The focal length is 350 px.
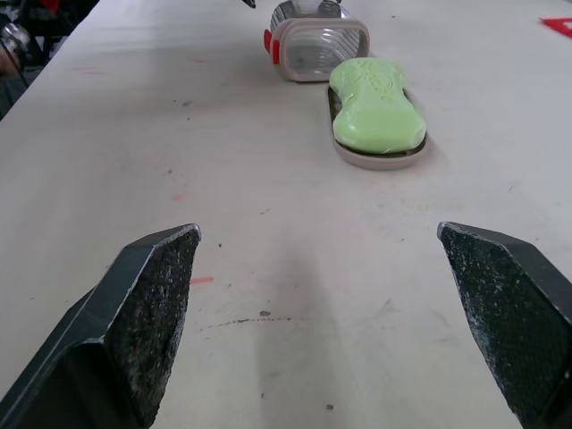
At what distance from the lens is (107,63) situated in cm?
30.3

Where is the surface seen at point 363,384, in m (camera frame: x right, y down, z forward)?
(0.024, 0.054, 0.110)

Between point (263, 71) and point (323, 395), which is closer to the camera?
point (323, 395)

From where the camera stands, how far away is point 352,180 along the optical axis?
18.3cm

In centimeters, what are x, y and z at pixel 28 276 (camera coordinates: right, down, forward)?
(-10.5, 2.5, 14.0)

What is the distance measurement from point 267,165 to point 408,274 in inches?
3.71

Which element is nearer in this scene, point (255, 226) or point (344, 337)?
point (344, 337)

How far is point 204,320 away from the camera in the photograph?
0.126 metres

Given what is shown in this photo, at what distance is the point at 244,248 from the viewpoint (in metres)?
0.150

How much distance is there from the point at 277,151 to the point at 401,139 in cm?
6.8

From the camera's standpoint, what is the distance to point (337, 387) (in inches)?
4.31

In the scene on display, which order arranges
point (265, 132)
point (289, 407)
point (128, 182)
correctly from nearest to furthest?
point (289, 407) → point (128, 182) → point (265, 132)

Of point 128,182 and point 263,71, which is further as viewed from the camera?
point 263,71

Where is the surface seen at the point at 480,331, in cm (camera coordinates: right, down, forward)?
(4.6, 2.7, 8.2)

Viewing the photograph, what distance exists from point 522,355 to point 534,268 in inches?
0.67

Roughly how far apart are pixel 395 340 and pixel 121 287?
0.093 meters

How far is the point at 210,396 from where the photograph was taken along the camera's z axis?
0.352 ft

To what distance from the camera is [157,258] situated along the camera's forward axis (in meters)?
0.076

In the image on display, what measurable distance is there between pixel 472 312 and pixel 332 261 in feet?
0.214

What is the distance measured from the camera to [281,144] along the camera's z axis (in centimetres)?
20.8

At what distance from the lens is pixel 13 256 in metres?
0.148

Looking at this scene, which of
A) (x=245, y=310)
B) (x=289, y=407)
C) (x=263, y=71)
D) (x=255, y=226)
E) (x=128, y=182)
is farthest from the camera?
(x=263, y=71)

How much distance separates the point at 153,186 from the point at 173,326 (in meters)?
0.113
